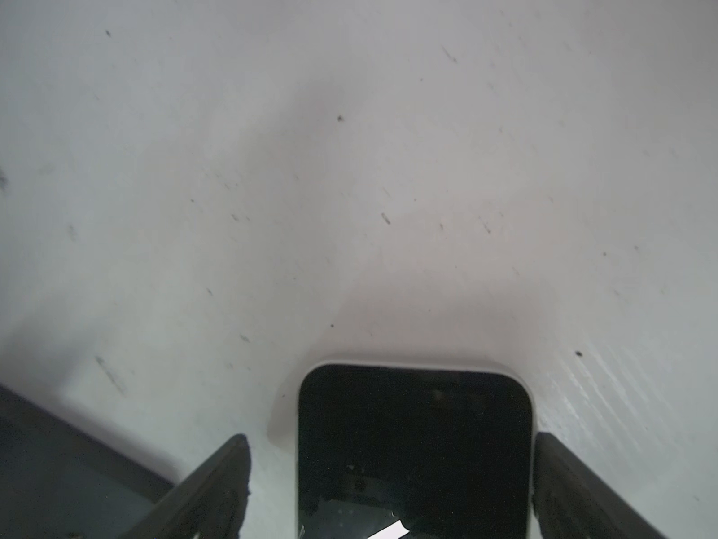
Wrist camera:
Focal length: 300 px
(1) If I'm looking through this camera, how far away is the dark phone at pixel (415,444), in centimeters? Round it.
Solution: 8
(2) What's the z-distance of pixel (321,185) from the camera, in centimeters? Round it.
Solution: 10
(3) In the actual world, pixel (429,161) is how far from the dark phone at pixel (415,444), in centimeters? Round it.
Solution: 8
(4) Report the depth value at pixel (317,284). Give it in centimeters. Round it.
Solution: 10
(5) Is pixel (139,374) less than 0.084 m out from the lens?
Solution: no
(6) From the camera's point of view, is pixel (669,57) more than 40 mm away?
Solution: yes
